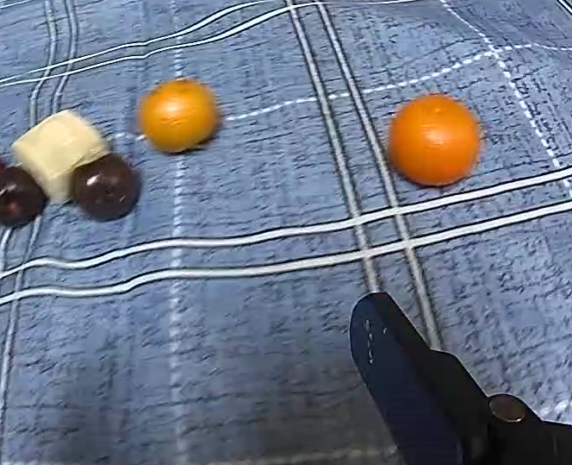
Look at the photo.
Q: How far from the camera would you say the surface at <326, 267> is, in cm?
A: approximately 18.9 cm
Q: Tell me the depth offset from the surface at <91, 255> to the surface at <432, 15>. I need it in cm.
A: approximately 5.3 cm
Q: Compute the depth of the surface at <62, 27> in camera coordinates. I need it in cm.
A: approximately 30.9 cm
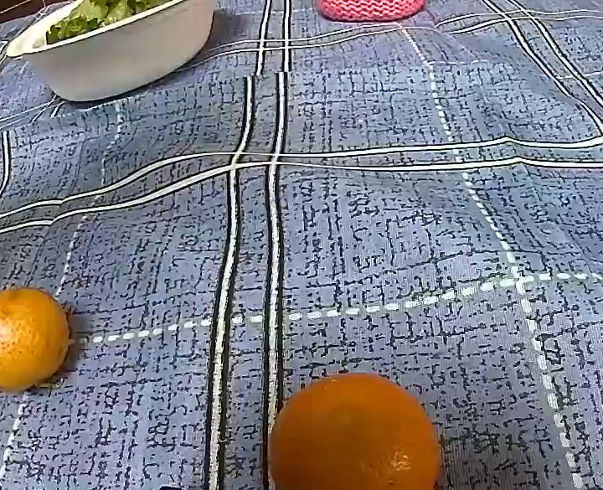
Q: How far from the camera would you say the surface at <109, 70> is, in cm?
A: approximately 27.1 cm
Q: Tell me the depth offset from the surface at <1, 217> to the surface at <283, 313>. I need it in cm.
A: approximately -7.6 cm
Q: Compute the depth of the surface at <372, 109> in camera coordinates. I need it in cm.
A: approximately 23.0 cm
